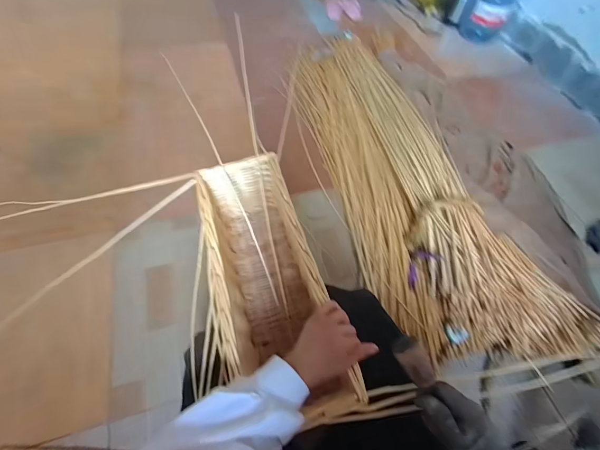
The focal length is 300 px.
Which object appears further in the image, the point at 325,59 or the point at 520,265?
the point at 325,59

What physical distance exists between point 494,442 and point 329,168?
43.32 inches

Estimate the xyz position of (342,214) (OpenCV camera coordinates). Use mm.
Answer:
(169, -45, 1197)

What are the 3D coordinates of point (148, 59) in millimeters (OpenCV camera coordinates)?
(-846, -929, 1651)

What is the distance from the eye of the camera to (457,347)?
0.927m

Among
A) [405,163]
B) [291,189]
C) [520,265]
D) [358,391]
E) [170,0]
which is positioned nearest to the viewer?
[358,391]

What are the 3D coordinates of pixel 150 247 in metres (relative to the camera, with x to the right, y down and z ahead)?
(-0.508, 0.075, 1.030)

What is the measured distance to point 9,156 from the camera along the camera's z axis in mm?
1337

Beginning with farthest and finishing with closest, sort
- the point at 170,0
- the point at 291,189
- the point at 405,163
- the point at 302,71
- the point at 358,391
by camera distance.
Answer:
the point at 170,0
the point at 302,71
the point at 291,189
the point at 405,163
the point at 358,391

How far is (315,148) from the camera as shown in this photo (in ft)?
4.636

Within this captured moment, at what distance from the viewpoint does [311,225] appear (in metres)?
1.174

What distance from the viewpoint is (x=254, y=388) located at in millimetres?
403

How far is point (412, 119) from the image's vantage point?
135.8cm

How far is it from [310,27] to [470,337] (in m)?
2.004

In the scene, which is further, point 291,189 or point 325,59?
point 325,59

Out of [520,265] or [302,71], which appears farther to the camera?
[302,71]

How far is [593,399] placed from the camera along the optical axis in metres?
0.910

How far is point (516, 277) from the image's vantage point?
0.887 metres

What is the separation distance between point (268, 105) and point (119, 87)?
0.802 m

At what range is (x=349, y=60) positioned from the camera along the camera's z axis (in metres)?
1.750

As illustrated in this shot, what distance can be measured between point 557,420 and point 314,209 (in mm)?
987

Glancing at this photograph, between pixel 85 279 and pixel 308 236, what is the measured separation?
29.67 inches

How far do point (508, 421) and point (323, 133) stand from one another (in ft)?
4.118
